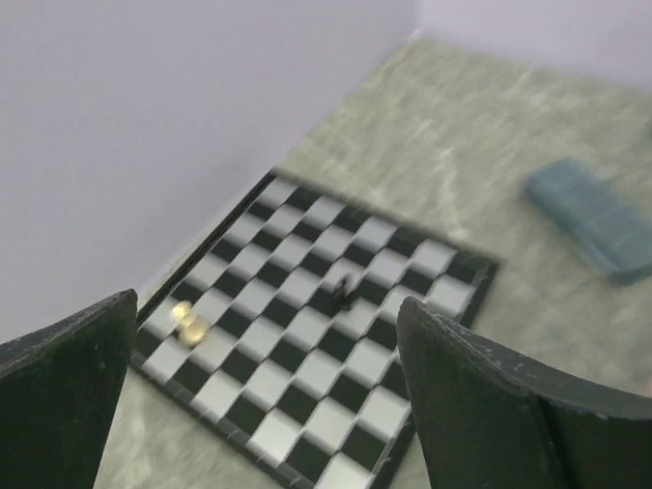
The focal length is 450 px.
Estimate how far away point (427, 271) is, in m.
0.488
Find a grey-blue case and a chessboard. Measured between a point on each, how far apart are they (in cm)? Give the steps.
Grey-blue case: at (625, 246), depth ~ 45.6 cm
Chessboard: at (289, 378), depth ~ 43.9 cm
Gap in the image plane ~ 37.0 cm
Depth gap = 45.6 - 43.9 = 1.7 cm
Total distance = sqrt(gap in the image plane**2 + depth gap**2) = sqrt(37.0**2 + 1.7**2) = 37.0 cm
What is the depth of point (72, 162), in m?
0.406
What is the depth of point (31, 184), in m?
0.385
